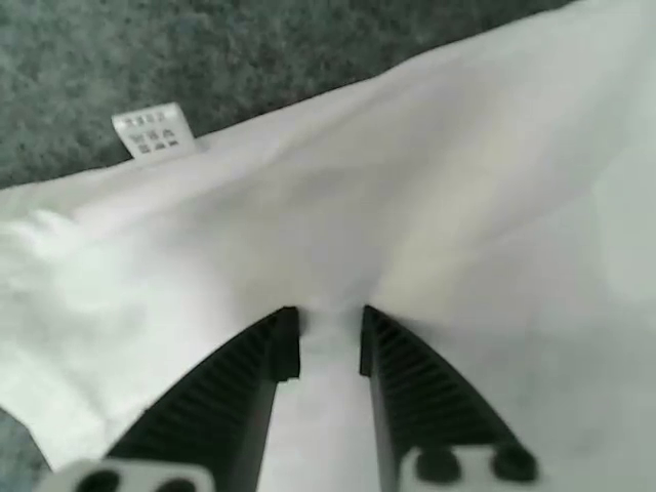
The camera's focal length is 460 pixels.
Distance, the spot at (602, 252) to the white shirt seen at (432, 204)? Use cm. 4.9
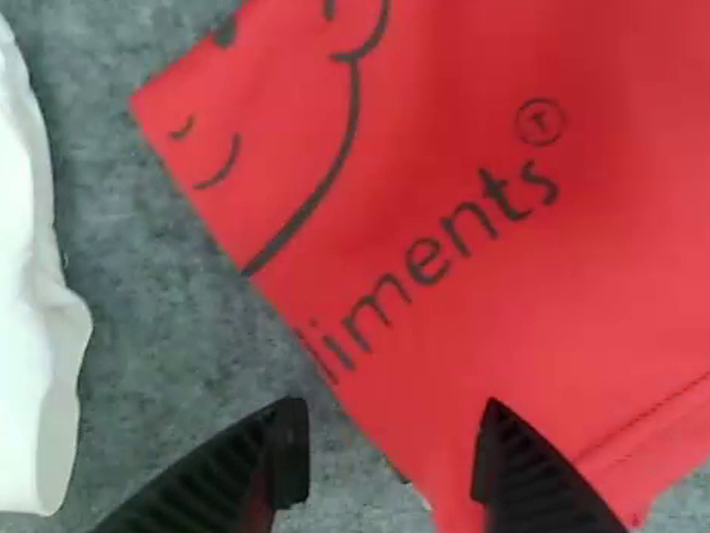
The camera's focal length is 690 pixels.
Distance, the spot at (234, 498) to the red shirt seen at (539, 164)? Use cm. 10.8
